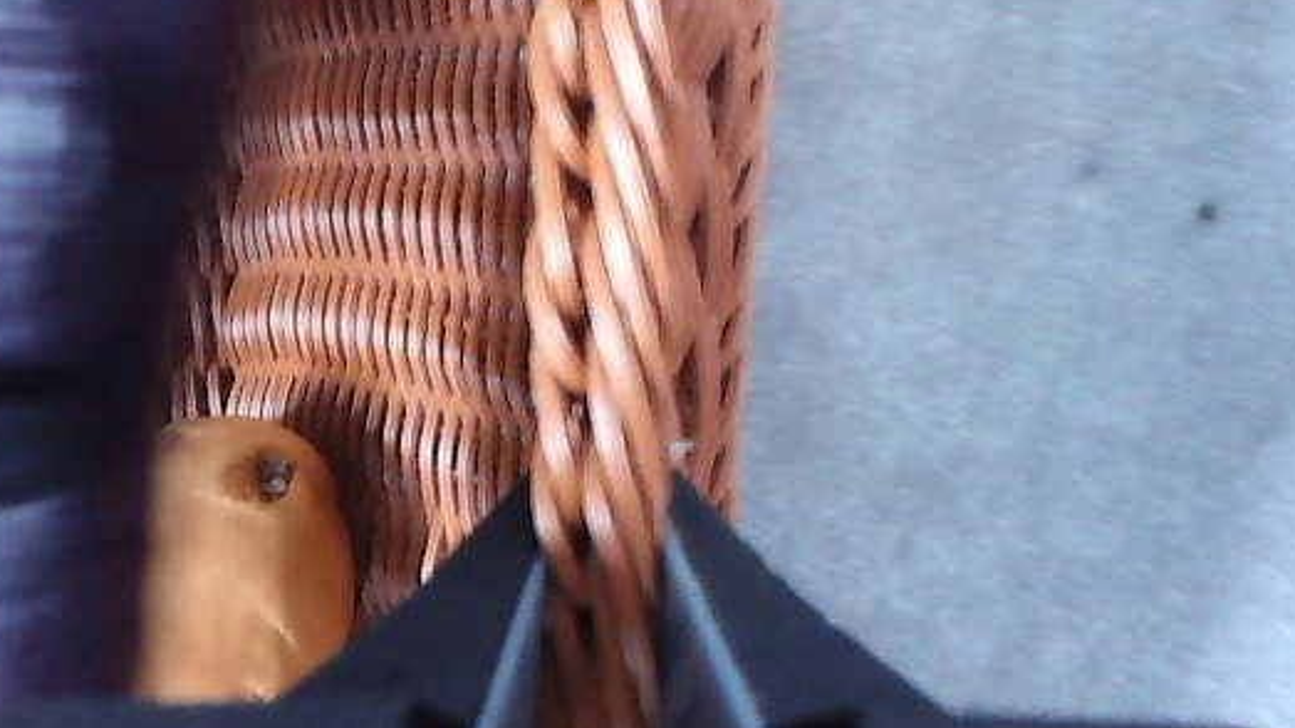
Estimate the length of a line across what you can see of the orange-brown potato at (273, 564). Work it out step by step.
Actual size: about 3.6 cm
Edges: (148, 555), (356, 571)
Apparent size = sqrt((356 - 148)^2 + (571 - 555)^2) = 209 px
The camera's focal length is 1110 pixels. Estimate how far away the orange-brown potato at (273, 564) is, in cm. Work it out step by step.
Depth = focal length * actual size / apparent size = 1110 * 3.6 / 209 = 19.1 cm
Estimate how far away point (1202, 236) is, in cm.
23.2
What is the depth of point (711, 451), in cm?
15.6
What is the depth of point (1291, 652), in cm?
21.5
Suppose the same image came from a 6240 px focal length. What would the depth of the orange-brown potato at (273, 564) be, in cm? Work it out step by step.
Depth = focal length * actual size / apparent size = 6240 * 3.6 / 209 = 107.5 cm
